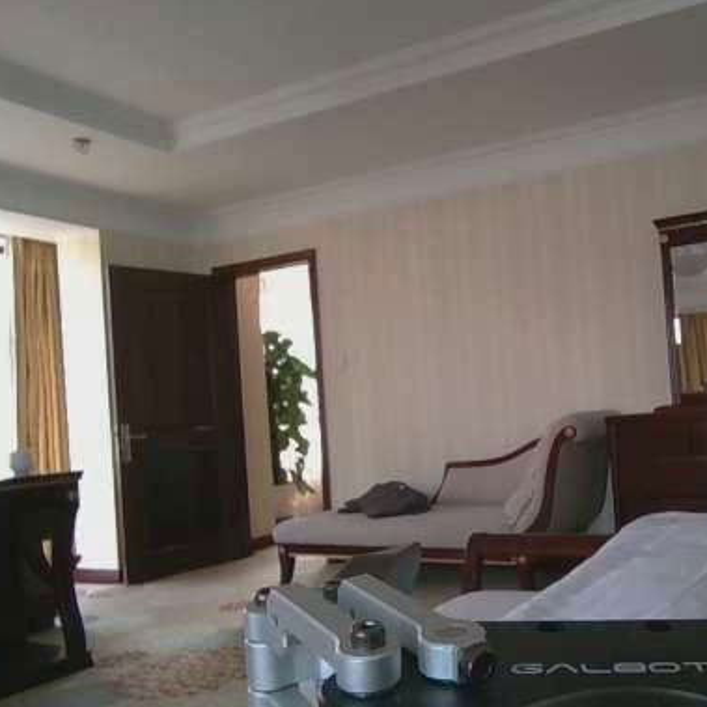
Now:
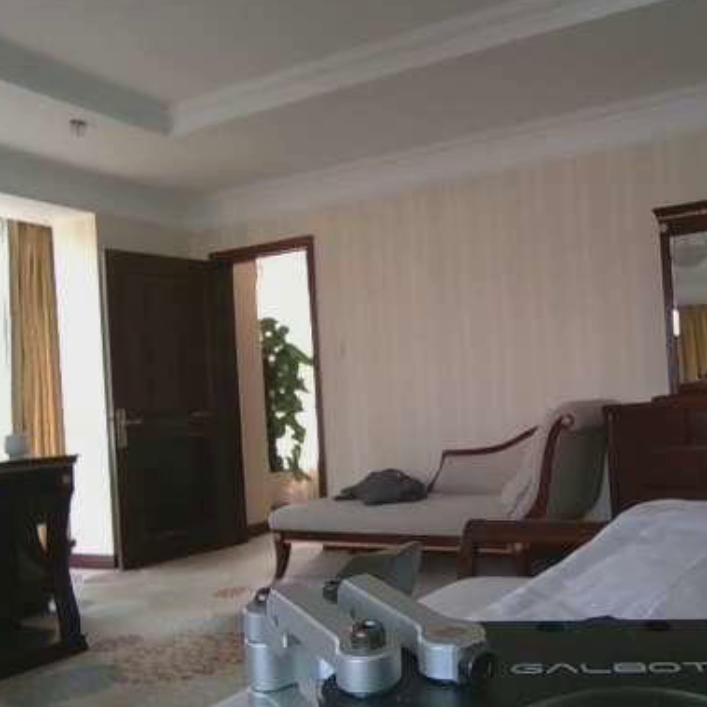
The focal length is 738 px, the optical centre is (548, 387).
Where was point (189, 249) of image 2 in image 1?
[191, 263]
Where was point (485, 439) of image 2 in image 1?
[488, 451]
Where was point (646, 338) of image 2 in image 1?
[648, 348]
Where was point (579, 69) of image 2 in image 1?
[578, 83]
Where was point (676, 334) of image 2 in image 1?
[678, 343]
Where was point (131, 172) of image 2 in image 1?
[135, 188]
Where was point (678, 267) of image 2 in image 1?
[679, 277]
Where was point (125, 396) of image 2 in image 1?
[130, 411]
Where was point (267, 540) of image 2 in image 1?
[272, 553]
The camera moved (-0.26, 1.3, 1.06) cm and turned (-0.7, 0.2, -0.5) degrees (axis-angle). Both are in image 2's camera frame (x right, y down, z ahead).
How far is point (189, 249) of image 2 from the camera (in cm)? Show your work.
Same point in image 1: (191, 263)
Lens distortion: small
Corrected for the turn = (191, 263) rotated by (0.7, -0.2, 0.5) degrees = (188, 250)
Disparity in x = 188 - 189 = -1 px, too small to triangulate
Estimated depth ≈ 502.9 cm
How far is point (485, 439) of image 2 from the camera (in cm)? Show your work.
Same point in image 1: (488, 451)
Lens distortion: small
Corrected for the turn = (488, 451) rotated by (0.7, -0.2, 0.5) degrees = (485, 441)
Disparity in y = 441 - 439 = 2 px, too small to triangulate
Estimated depth ≈ 427.4 cm
